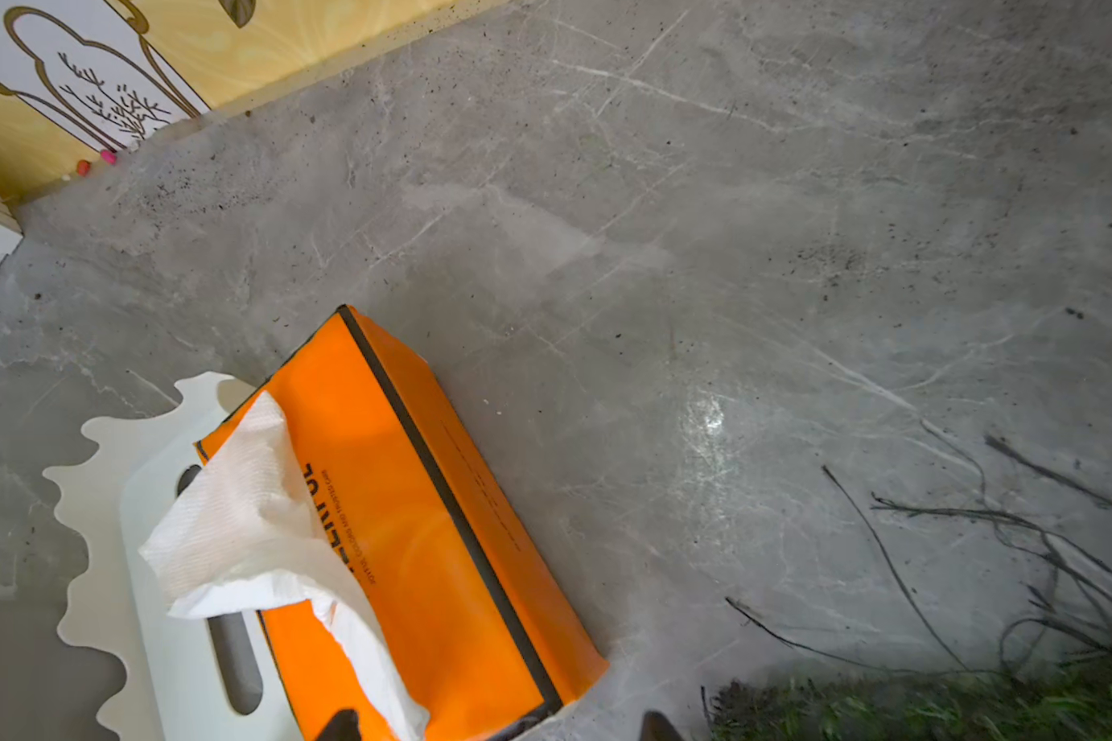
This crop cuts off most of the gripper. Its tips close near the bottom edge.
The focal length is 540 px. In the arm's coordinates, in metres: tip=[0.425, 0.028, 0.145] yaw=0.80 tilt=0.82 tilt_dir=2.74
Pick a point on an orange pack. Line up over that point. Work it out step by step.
Orange pack: pixel (417, 529)
Going straight down, the gripper lands at: (582, 680)
Gap right in the image ≈ -0.052 m
Gap up in the image ≈ 0.043 m
Image right, in the arm's axes = (cos(yaw), sin(yaw)) = (cos(0.80), sin(0.80)) = (0.697, 0.717)
Image up, in the arm's axes = (-sin(yaw), cos(yaw)) = (-0.717, 0.697)
Move = gap right × image right + gap up × image up = -0.052 × (0.697, 0.717) + 0.043 × (-0.717, 0.697) = (-0.067, -0.007) m
Goal = tip + move = (0.425, 0.028) + (-0.067, -0.007) = (0.358, 0.021) m
Length of the move = √((-0.067)² + (-0.007)²) = 0.067 m
Lined up already (within 0.02 m)? 0.067 ≥ 0.02, so no
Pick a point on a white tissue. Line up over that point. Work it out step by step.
White tissue: pixel (251, 529)
Going straight down, the gripper lands at: (582, 680)
Gap right in the image ≈ -0.098 m
Gap up in the image ≈ 0.041 m
Image right, in the arm's axes = (cos(yaw), sin(yaw)) = (cos(0.80), sin(0.80)) = (0.697, 0.717)
Image up, in the arm's axes = (-sin(yaw), cos(yaw)) = (-0.717, 0.697)
Move = gap right × image right + gap up × image up = -0.098 × (0.697, 0.717) + 0.041 × (-0.717, 0.697) = (-0.098, -0.042) m
Goal = tip + move = (0.425, 0.028) + (-0.098, -0.042) = (0.327, -0.014) m
Length of the move = √((-0.098)² + (-0.042)²) = 0.107 m
Lined up already (within 0.02 m)? 0.107 ≥ 0.02, so no
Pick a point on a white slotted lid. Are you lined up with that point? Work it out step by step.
White slotted lid: pixel (134, 612)
Going straight down, the gripper lands at: (582, 680)
Gap right in the image ≈ -0.283 m
Gap up in the image ≈ 0.013 m
Image right, in the arm's axes = (cos(yaw), sin(yaw)) = (cos(0.80), sin(0.80)) = (0.697, 0.717)
Image up, in the arm's axes = (-sin(yaw), cos(yaw)) = (-0.717, 0.697)
Move = gap right × image right + gap up × image up = -0.283 × (0.697, 0.717) + 0.013 × (-0.717, 0.697) = (-0.207, -0.194) m
Goal = tip + move = (0.425, 0.028) + (-0.207, -0.194) = (0.218, -0.166) m
Length of the move = √((-0.207)² + (-0.194)²) = 0.284 m
Lined up (within 0.02 m)? 0.284 ≥ 0.02, so no
